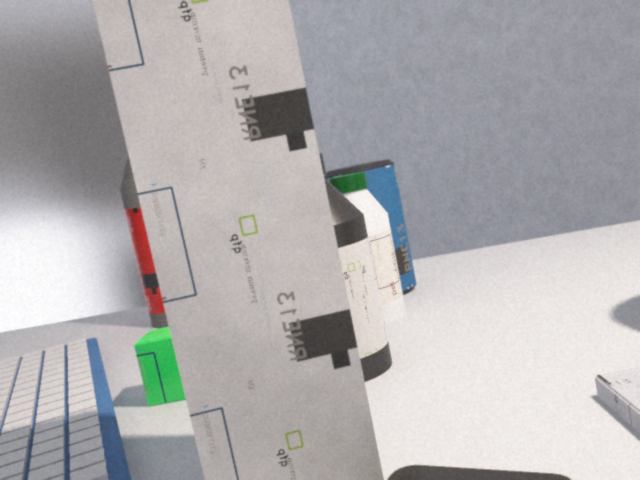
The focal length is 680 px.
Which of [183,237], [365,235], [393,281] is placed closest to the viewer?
[183,237]

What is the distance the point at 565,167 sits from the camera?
3665 mm

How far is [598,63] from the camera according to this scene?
3.423 metres

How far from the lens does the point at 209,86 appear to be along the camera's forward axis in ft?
0.810

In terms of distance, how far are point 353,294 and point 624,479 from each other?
188 millimetres

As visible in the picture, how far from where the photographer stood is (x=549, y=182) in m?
3.747

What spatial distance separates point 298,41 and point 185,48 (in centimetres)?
474.7

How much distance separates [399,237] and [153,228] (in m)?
0.383

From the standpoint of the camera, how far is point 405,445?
31.4cm

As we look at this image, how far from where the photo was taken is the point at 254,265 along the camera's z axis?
255 mm

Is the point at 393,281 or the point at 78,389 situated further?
the point at 393,281

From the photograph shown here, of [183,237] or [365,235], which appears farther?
[365,235]

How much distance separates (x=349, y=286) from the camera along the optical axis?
0.403 m

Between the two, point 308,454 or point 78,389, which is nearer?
point 308,454

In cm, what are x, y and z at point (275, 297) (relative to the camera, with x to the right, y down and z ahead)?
(-1.7, 2.2, 25.8)

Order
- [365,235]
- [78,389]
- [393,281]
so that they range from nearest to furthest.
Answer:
[365,235]
[78,389]
[393,281]

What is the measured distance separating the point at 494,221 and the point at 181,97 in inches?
155.43

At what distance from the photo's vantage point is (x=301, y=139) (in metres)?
0.254

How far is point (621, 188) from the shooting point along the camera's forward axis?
3.485 m

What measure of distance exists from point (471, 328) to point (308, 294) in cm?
24.4

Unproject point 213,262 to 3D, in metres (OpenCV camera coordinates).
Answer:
(-0.040, 0.008, 0.253)

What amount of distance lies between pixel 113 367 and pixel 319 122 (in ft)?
14.360

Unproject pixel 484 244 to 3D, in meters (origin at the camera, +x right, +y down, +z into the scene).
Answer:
(0.998, 0.027, 4.124)
